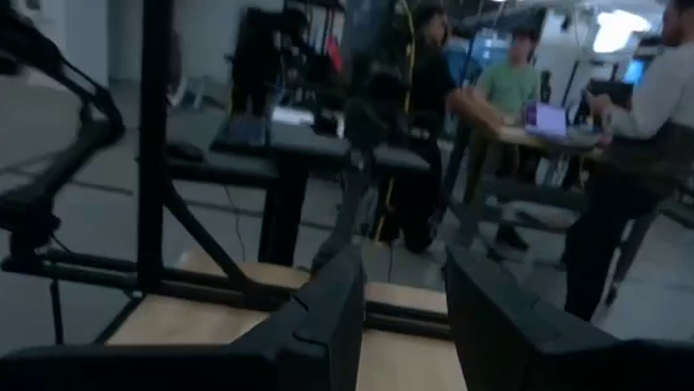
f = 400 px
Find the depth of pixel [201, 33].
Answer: About 353.3 cm
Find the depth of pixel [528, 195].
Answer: About 211.4 cm
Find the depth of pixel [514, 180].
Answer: About 216.9 cm
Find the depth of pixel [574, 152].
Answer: About 199.0 cm
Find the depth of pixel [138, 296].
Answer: About 78.6 cm
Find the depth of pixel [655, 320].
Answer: About 195.6 cm
